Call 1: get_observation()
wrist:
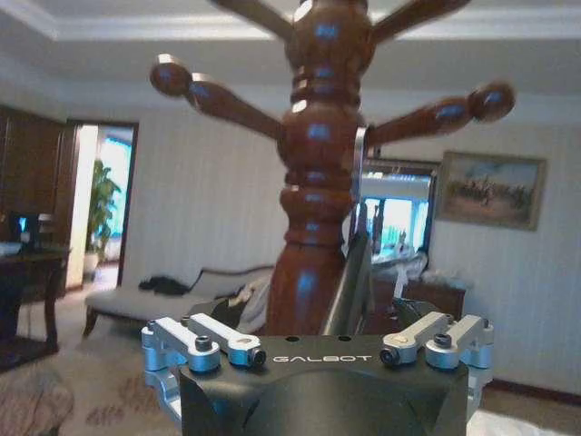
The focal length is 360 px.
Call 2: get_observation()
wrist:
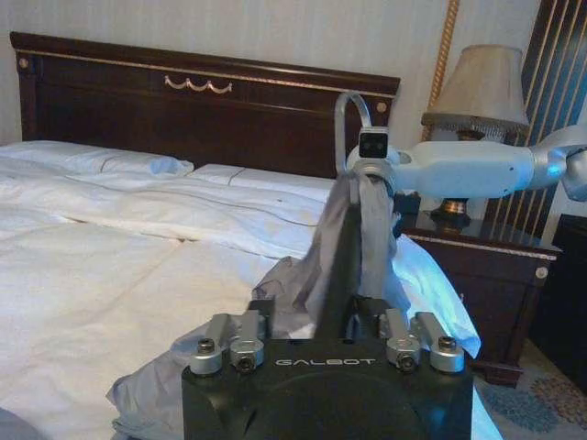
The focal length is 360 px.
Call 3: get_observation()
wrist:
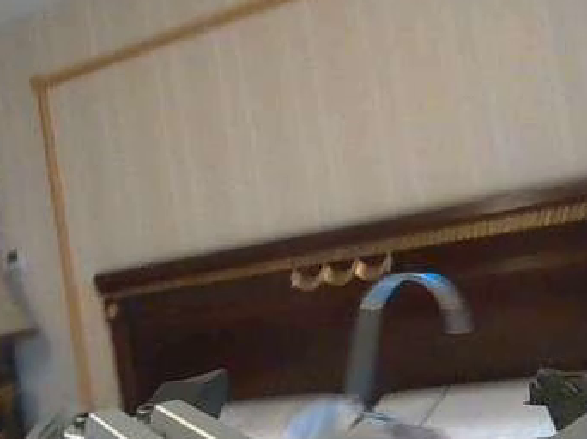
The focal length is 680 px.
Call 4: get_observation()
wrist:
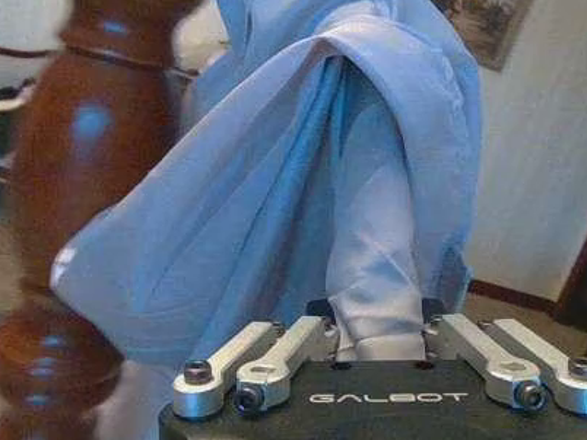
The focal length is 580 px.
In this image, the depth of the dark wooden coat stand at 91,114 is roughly 0.28 metres.
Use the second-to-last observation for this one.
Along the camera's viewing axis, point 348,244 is 2.07 metres out.
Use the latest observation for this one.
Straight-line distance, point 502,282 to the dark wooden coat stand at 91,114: 3.79 metres.
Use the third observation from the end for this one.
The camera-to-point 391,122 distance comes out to 1.79 metres.
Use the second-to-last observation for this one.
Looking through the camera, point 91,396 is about 2.65 metres away.
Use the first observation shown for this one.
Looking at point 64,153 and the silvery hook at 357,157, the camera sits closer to the silvery hook at 357,157.
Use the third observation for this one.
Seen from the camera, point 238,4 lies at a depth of 2.32 metres.
